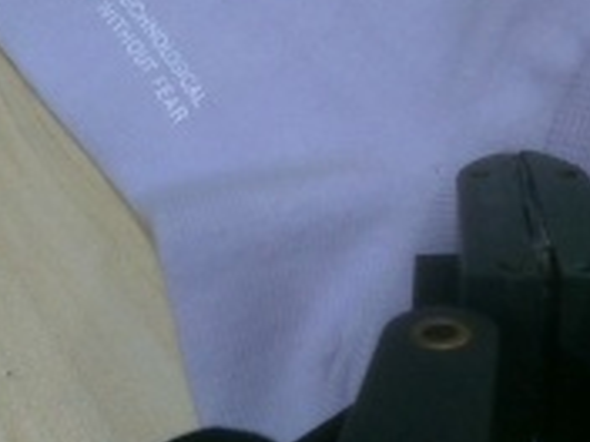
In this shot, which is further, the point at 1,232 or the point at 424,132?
the point at 1,232

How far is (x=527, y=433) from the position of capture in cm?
7.1

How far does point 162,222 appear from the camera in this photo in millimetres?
113

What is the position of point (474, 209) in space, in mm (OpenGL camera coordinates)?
(21, 1, -82)

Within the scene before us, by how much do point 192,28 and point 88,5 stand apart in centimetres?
2.1

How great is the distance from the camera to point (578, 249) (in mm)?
72

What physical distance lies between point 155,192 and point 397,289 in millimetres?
40

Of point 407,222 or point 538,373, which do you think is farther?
point 407,222

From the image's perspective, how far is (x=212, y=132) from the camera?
0.372 feet

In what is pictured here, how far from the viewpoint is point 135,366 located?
124mm

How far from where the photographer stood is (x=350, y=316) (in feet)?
0.323

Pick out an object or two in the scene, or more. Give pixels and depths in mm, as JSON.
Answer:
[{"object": "sock", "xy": [293, 78], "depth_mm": 114}]

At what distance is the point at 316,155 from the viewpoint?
0.106 m

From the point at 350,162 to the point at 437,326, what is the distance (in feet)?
0.136

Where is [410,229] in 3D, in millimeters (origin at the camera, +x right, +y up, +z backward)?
(16, -1, -99)

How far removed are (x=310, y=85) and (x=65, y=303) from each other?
0.178ft

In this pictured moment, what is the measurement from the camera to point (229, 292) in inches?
4.07

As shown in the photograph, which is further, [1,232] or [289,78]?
[1,232]
